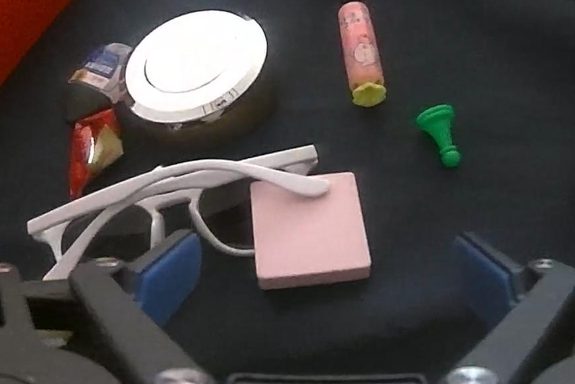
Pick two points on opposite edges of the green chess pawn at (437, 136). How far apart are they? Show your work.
Real size ≈ 2.4 cm
Edge pixels: (433, 106), (441, 162)
Apparent size = √((441 - 433)² + (162 - 106)²) = 57 px
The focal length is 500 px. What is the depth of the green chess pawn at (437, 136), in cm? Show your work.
Distance = focal length · real size / apparent size = 500 · 2.4 / 57 = 21.1 cm
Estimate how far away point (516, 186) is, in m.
0.196
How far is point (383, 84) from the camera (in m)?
0.229
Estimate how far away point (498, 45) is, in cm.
24.1
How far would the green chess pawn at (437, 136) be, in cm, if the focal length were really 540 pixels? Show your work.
Distance = focal length · real size / apparent size = 540 · 2.4 / 57 = 22.7 cm
